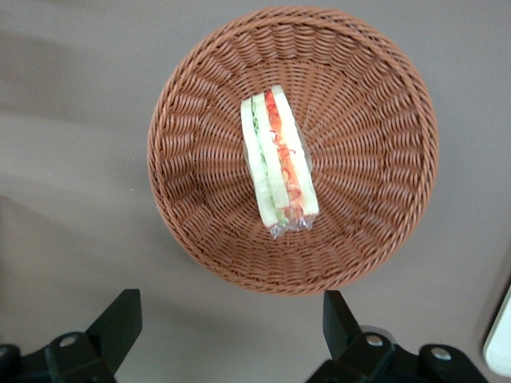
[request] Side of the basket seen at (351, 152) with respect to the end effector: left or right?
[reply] right
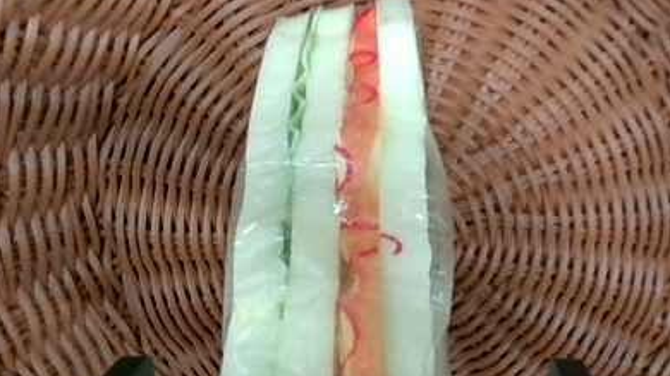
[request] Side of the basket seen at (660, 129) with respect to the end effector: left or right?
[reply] right
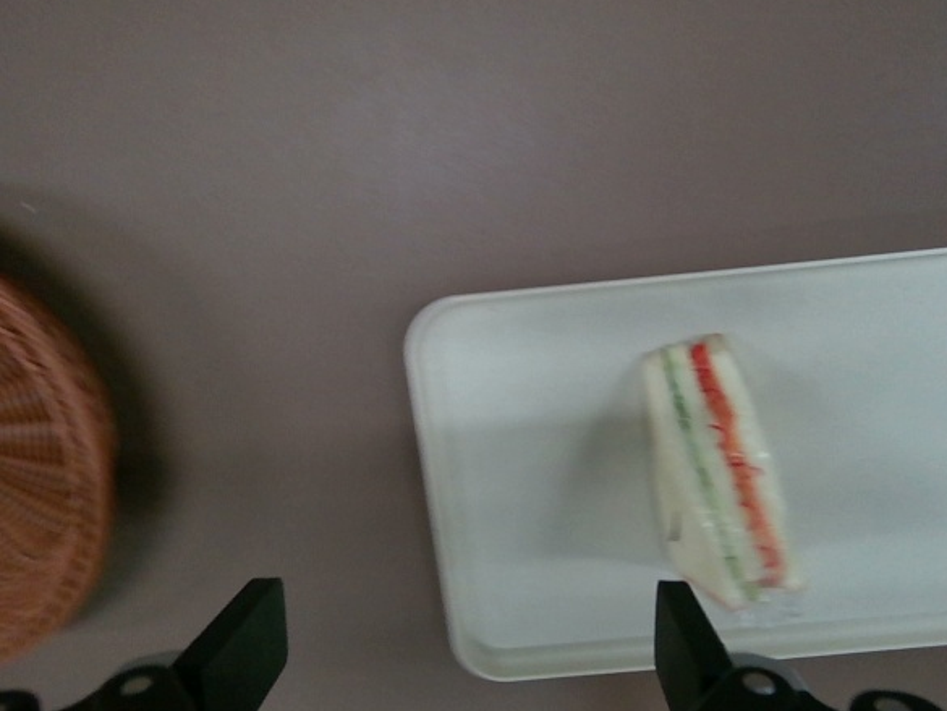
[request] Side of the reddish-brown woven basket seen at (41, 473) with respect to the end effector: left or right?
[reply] left
